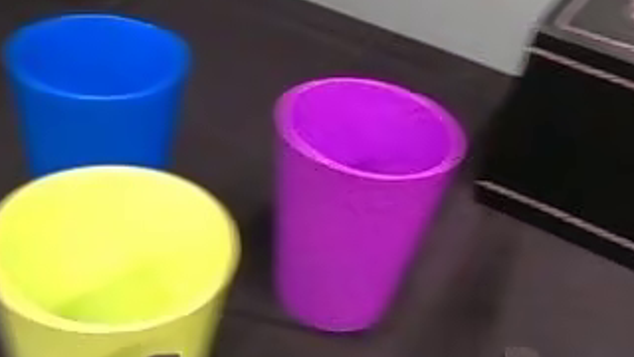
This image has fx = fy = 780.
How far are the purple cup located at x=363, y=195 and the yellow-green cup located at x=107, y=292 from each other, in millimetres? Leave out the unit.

86

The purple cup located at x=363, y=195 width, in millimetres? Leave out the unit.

57

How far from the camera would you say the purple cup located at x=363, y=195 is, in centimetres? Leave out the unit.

25

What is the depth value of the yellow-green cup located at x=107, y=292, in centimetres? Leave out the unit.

24

